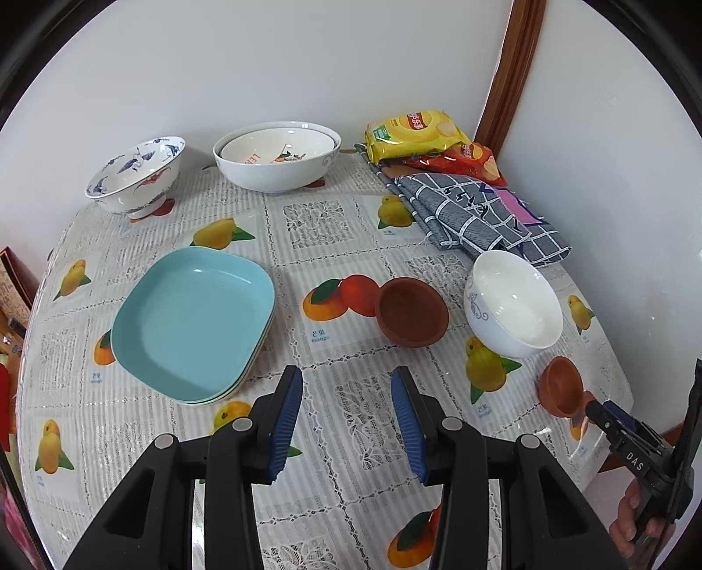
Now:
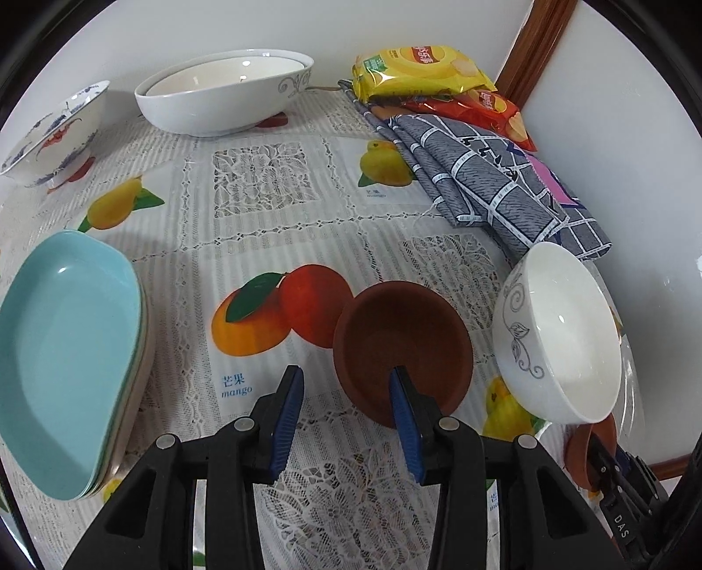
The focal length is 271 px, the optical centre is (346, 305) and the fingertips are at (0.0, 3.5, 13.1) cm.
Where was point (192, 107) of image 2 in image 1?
[259, 170]
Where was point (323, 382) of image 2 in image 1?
[368, 334]
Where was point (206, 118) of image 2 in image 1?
[270, 179]
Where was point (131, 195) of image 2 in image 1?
[229, 231]
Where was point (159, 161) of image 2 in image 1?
[240, 208]
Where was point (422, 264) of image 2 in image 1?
[419, 273]
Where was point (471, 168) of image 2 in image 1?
[447, 211]
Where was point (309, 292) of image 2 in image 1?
[357, 289]
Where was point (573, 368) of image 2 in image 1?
[526, 324]
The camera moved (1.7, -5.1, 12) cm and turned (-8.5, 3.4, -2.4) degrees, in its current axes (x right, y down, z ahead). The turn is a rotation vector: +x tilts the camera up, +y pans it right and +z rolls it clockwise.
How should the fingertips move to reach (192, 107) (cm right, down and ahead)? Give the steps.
Same point in image 1: (259, 170)
Lens distortion: too large to triangulate
Depth by eye ≈ 15.0 cm
Right of the camera ≈ -12.8 cm
Down from the camera ≈ -16.4 cm
From the fingertips = (right, down, depth) - fingertips = (-12.8, -16.4, 15.0) - (0.0, 3.5, 13.1) = (-12.8, -19.9, 1.9) cm
Would closing now pinch that exact spot? no
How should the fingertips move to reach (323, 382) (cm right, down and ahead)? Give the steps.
Same point in image 1: (368, 334)
Lens distortion: small
Corrected for the turn = (368, 334) rotated by (8.5, -3.4, 2.4) degrees = (351, 294)
Parallax in y = 294 - 382 = -88 px
Pixels from centre = 294 - 305 = -11 px
Depth = (focal length * move down - pixels from centre * move ahead) / parallax = (271 * (-5.1) - (-11) * 12) / (-88) = (-1382.1 - (-132)) / (-88) = -1250.1 / (-88) = 14.2 cm
Right of the camera ≈ -1.3 cm
Down from the camera ≈ 4.2 cm
From the fingertips = (right, down, depth) - fingertips = (-1.3, 4.2, 14.2) - (0.0, 3.5, 13.1) = (-1.3, 0.7, 1.1) cm
Would closing now pinch that exact spot? maybe
